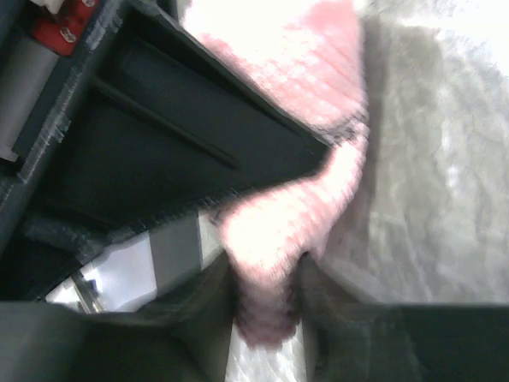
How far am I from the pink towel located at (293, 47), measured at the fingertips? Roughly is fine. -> Roughly 0.08 m.
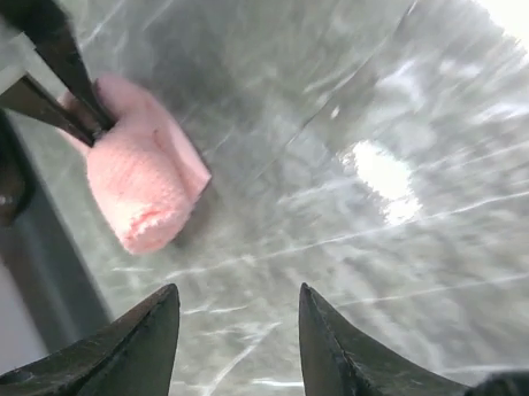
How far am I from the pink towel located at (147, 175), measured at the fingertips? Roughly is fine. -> Roughly 0.16 m.
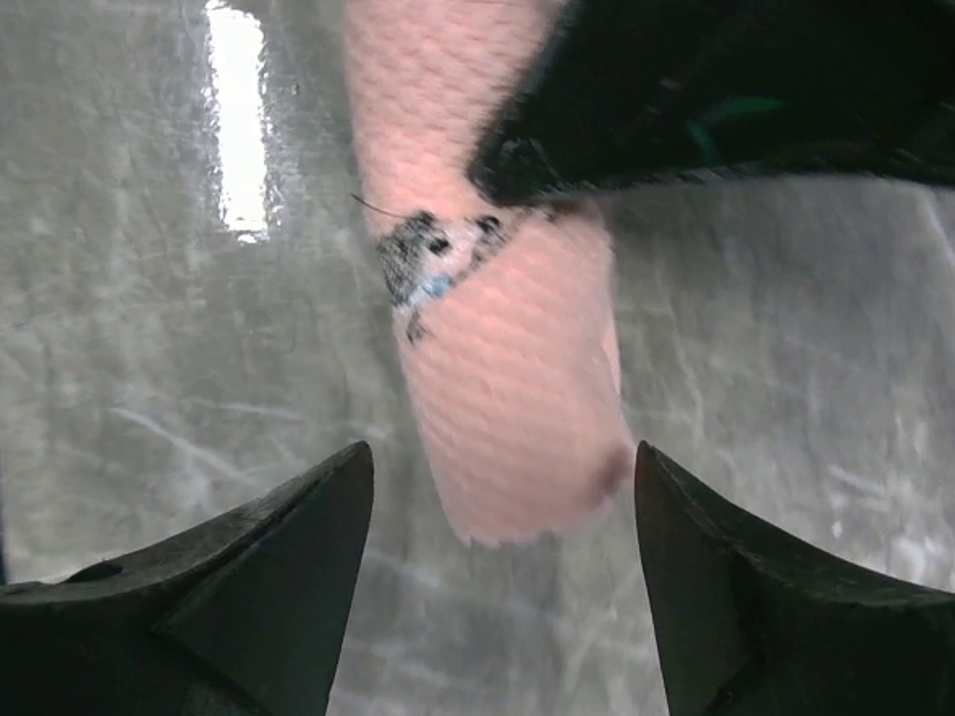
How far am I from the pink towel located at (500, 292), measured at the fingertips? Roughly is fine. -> Roughly 0.04 m.
